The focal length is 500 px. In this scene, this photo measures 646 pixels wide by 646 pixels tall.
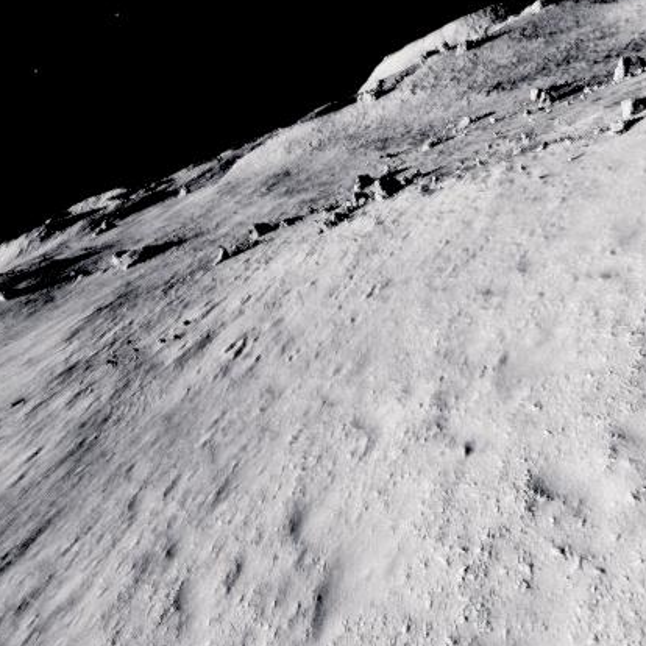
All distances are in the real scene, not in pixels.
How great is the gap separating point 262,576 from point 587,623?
15.0 ft

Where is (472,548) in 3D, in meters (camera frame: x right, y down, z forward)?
(1.76, 2.66, 5.82)

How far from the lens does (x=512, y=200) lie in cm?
1484

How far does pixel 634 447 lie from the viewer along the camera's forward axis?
5.60 m

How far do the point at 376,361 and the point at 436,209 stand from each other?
34.3ft

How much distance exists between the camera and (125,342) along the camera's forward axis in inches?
1177

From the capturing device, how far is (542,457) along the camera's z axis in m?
6.29

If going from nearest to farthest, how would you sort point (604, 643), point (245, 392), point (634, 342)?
point (604, 643) < point (634, 342) < point (245, 392)

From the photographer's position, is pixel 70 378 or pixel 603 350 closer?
pixel 603 350

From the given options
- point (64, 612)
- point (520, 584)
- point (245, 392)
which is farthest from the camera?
point (245, 392)

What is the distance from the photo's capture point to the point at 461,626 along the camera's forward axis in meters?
5.14

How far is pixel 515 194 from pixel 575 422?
34.7 feet

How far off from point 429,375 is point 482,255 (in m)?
4.76

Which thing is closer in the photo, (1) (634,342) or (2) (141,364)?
(1) (634,342)

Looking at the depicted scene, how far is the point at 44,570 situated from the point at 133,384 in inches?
391

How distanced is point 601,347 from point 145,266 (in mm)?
66147

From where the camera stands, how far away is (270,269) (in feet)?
92.9

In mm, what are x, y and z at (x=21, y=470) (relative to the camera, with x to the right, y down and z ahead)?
(-10304, 5047, 17455)

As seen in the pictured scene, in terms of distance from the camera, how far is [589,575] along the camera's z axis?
4790 mm

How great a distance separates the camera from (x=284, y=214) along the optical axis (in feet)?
177

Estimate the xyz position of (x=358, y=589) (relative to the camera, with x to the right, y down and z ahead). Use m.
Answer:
(0.45, 3.38, 6.31)

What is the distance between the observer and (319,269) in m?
21.8

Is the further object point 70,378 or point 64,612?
point 70,378
